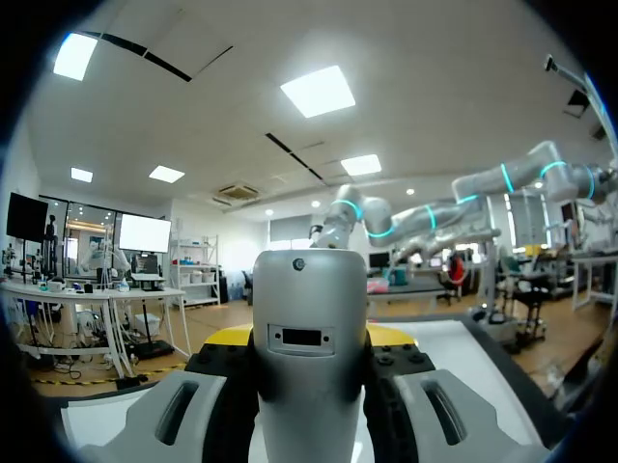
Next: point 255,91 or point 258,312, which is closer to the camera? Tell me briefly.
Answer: Pretty sure it's point 258,312.
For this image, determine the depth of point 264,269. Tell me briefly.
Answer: Point 264,269 sits about 3.2 inches away.
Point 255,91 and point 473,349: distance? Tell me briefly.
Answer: About 92.4 inches.
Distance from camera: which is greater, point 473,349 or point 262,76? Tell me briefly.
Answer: Point 262,76, I'd say.
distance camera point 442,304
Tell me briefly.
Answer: It's 138.3 inches away.
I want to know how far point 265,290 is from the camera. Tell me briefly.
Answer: It's 3.1 inches away.
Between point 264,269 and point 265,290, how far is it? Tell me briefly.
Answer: Straight line: 0.3 inches.
